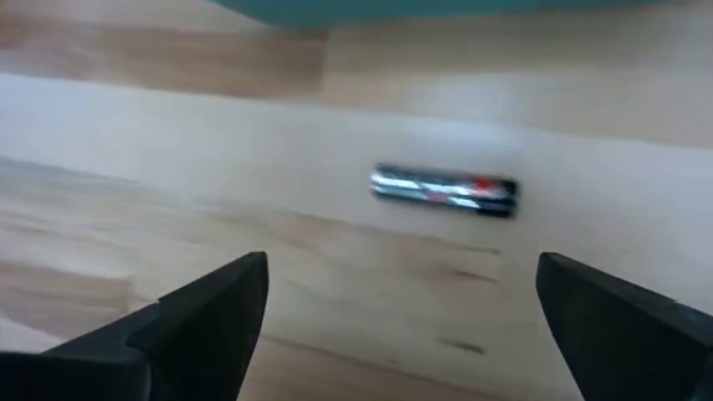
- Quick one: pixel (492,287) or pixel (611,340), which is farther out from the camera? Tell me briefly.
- Of pixel (611,340) and pixel (492,287), the camera is farther from pixel (492,287).
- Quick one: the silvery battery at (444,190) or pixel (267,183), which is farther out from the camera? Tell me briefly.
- Of pixel (267,183) and the silvery battery at (444,190), the camera is farther from pixel (267,183).
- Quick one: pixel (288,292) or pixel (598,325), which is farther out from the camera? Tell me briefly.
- Of pixel (598,325) and pixel (288,292), the camera is farther from pixel (288,292).
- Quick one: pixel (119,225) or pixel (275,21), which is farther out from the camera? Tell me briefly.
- Of pixel (275,21) and pixel (119,225), the camera is farther from pixel (119,225).
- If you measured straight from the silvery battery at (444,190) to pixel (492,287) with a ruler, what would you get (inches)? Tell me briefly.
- Going straight from the silvery battery at (444,190) to pixel (492,287) covers 1.5 inches.
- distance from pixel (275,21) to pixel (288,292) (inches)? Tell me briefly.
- Pixel (275,21) and pixel (288,292) are 4.2 inches apart.
